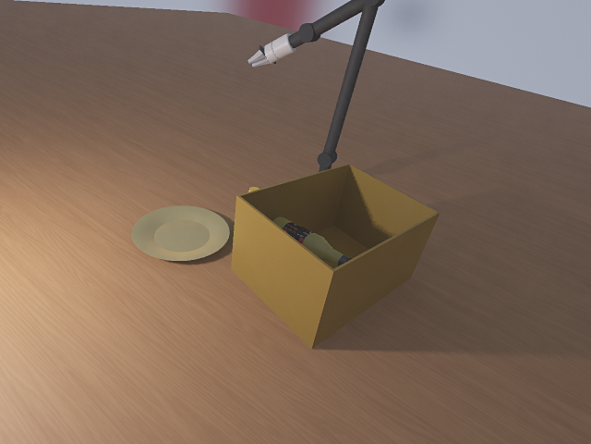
Operator: Is the point at (213, 183) set back farther from the camera than the point at (215, 215)? (yes/no)
Robot: yes
Operator: Depth order question: does the point at (339, 159) come after the plate near (180, 233) going away from the camera? (yes/no)
Robot: yes
Operator: I need the depth offset of the point at (390, 174) relative to the point at (308, 339), please. [cm] No need to be exact. Leave out the unit.
Robot: 83
Operator: So how far away from us is the point at (95, 85) in this picture? [cm] No need to be exact. Leave out the unit.
Robot: 196
Operator: What is the depth value of the point at (142, 231)? [cm] No need to be exact. Leave out the unit.
Robot: 98
